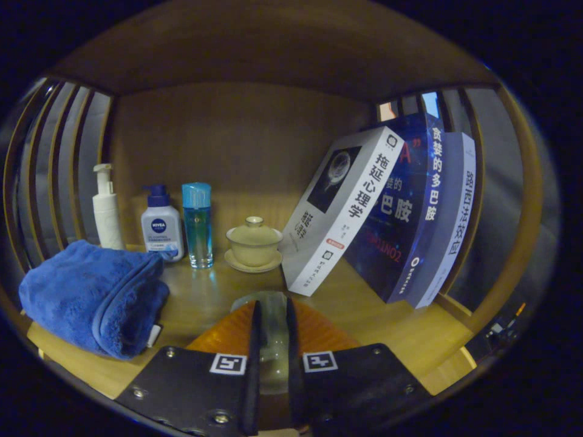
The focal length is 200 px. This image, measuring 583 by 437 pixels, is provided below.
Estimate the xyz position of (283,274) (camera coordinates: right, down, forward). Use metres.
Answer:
(-0.010, 0.091, 0.275)

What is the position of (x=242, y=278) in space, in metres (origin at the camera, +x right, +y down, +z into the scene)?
(-0.066, 0.094, 0.255)

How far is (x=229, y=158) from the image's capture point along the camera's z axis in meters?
0.31

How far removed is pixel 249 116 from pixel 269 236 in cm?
23.4

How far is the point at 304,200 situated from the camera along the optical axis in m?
0.33

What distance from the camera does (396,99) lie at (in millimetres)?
275

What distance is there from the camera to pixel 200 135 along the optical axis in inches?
11.06

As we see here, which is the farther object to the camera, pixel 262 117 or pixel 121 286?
pixel 262 117

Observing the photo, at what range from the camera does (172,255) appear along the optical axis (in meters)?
0.26

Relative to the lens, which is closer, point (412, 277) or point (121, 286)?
point (121, 286)

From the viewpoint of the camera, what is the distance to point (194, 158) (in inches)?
11.40

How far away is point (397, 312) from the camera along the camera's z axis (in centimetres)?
19.4

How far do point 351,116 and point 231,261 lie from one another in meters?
0.38

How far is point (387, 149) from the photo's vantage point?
7.58 inches

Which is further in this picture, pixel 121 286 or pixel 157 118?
pixel 157 118

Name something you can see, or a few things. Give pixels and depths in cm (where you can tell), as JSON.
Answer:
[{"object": "pale lidded tea bowl", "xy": [253, 241], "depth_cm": 25.2}, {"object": "wooden back panel", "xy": [233, 139], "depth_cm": 30.0}, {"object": "wooden countertop", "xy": [403, 331], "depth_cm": 15.9}, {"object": "white pump bottle", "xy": [106, 210], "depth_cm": 19.5}, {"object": "clear blue bottle", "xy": [197, 225]}, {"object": "folded blue towel", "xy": [93, 294]}]

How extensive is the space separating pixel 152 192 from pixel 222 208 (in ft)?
0.41

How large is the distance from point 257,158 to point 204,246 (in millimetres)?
187
